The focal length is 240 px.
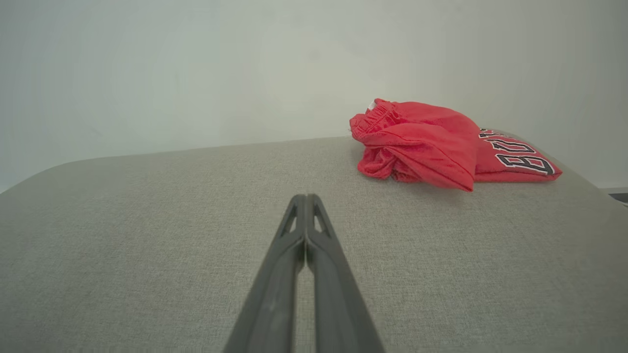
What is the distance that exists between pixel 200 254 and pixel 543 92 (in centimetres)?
72.7

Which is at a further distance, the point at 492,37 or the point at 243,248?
the point at 492,37

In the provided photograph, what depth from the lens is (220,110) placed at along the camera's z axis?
0.59m

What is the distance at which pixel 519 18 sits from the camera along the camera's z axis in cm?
45.2

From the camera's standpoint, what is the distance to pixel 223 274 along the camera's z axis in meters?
0.21

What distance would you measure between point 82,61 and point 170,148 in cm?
27.6

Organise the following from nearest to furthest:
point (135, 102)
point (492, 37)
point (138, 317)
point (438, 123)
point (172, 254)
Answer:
point (138, 317) → point (172, 254) → point (438, 123) → point (492, 37) → point (135, 102)

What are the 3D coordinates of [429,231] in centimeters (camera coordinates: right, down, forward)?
(11.0, 5.4, 23.0)

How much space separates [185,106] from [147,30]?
6.80 inches

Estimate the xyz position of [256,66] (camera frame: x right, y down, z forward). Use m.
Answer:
(-0.126, -0.240, 0.533)

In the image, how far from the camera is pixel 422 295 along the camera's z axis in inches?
7.17

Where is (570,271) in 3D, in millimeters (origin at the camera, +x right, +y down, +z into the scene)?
(205, 77, 182)

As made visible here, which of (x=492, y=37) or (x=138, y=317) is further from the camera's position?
(x=492, y=37)

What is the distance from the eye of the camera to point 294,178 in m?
0.32

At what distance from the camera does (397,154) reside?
260 millimetres

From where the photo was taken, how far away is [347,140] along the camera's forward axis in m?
0.43

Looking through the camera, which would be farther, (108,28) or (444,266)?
(108,28)

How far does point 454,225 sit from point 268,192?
0.20m

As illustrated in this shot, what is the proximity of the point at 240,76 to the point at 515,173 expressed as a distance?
53.2cm

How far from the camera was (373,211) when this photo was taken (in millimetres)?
256

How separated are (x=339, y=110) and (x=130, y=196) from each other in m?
0.44

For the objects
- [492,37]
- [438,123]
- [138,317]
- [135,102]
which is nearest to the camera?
[138,317]

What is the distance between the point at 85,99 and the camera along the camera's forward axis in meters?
0.59
